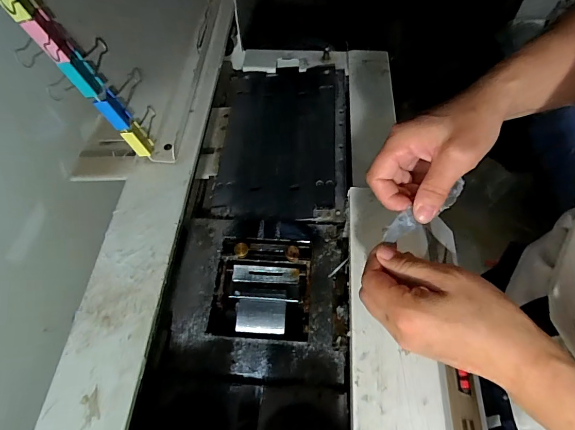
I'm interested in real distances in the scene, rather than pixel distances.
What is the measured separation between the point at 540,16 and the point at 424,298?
69.44 inches

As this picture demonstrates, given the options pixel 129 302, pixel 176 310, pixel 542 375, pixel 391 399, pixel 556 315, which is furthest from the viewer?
pixel 176 310

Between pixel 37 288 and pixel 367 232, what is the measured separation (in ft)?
2.215

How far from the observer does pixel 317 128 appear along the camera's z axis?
2.065ft

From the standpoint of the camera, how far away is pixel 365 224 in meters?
0.399

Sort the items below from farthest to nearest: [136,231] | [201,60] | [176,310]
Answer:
1. [201,60]
2. [176,310]
3. [136,231]

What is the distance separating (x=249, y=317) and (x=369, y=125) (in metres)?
0.374

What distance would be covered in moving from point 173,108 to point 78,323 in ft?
0.945

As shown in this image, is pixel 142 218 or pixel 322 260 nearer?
pixel 142 218

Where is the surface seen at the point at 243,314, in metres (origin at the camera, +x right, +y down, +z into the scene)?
(-0.054, 0.124, 0.457)

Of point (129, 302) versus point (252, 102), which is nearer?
point (129, 302)

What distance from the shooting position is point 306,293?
1.573 ft

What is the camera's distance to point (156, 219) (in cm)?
41.9

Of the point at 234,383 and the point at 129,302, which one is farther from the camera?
the point at 234,383

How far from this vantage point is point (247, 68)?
2.373 feet

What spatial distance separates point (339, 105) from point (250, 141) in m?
0.169

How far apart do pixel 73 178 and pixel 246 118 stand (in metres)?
0.318

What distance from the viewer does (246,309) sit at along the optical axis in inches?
18.12

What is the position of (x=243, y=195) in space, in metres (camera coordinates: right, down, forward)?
(-0.067, -0.031, 0.566)

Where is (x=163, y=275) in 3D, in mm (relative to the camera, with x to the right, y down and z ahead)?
(-131, 64, 388)

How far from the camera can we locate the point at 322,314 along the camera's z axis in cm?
45.9

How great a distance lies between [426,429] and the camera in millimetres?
303

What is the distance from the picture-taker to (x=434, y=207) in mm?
295
